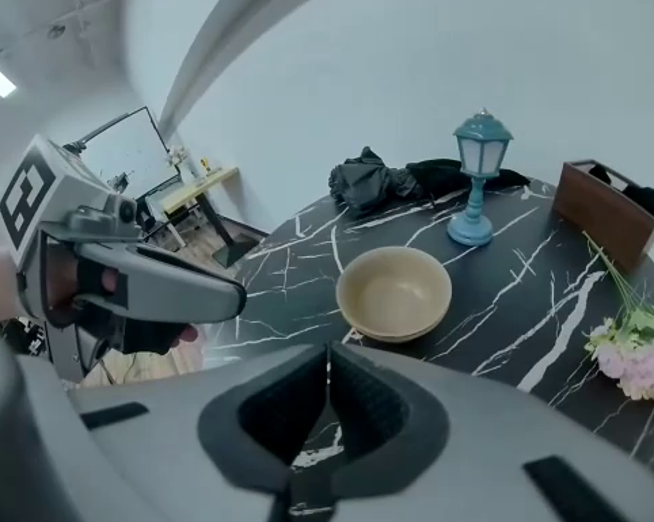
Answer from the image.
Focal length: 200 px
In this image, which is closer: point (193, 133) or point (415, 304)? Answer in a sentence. Between point (415, 304) and point (193, 133), the nearer to the camera turns out to be point (415, 304).
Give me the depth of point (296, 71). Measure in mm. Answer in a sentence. In camera coordinates, point (296, 71) has a depth of 587 millimetres.
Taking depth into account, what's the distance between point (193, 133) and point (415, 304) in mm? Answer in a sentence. The distance of point (193, 133) from point (415, 304) is about 2253 millimetres.
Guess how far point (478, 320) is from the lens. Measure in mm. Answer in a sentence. The estimated depth of point (478, 320) from the camera is 201 millimetres.
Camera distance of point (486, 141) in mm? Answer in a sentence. The estimated depth of point (486, 141) from the camera is 178 millimetres.
